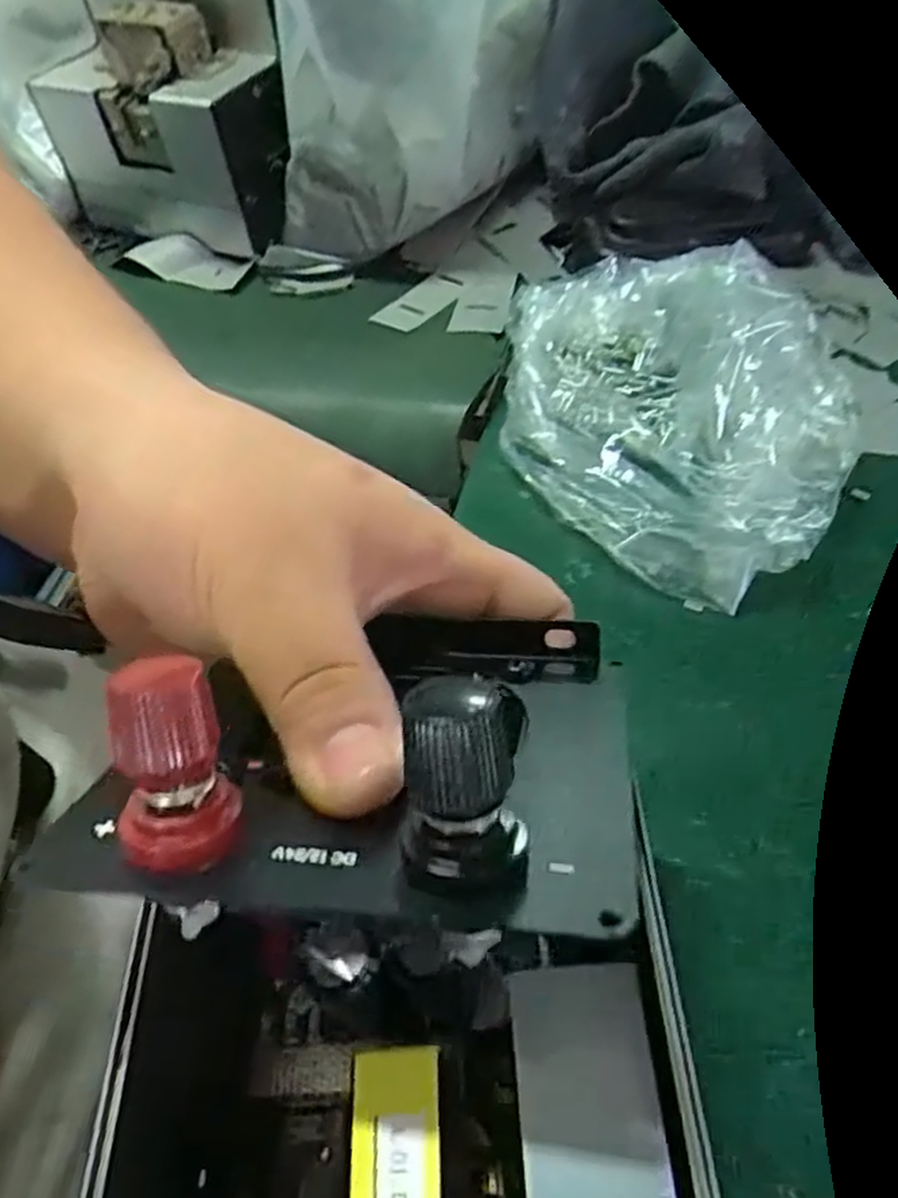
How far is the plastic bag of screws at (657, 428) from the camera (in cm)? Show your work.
Opposite edges: (733, 244), (733, 615)
Actual span ~ 14.2 cm
Span in pixels = 615 - 244 = 371 px
Focal length ~ 810 px
Distance = focal length * actual span / span in pixels = 810 * 14.2 / 371 = 31.0 cm
